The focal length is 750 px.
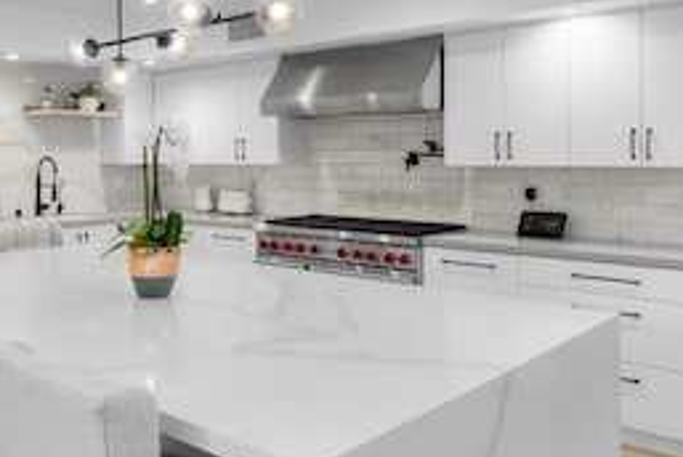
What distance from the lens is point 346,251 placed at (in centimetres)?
497

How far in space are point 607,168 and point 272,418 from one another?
3720mm

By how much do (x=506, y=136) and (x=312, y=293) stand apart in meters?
2.33

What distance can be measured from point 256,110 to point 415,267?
186cm

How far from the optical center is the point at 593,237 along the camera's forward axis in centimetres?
483

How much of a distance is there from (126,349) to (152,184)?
777 millimetres

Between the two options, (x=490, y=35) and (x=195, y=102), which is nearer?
(x=490, y=35)

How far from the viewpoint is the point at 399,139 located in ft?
17.9

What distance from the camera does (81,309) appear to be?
2342 millimetres

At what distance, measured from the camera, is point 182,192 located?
670 cm

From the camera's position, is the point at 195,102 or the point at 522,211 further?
the point at 195,102

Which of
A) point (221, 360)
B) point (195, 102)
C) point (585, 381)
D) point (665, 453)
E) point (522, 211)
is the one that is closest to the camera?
point (221, 360)

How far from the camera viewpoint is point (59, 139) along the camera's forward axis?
6063 mm

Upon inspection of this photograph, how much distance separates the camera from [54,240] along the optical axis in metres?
4.19

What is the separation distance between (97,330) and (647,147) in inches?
125

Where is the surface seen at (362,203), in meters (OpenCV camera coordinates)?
(0.11, -0.20, 5.70)

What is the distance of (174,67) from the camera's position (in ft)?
20.2

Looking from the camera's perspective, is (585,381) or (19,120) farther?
(19,120)

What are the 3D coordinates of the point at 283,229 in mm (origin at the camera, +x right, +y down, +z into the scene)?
(-437, -2, 5244)

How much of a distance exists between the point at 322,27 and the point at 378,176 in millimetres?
1174

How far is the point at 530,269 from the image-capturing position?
4402 millimetres

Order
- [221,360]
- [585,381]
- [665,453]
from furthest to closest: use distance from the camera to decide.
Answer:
[665,453]
[585,381]
[221,360]

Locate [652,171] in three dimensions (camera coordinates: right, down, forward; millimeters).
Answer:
(1641, -346, 4652)
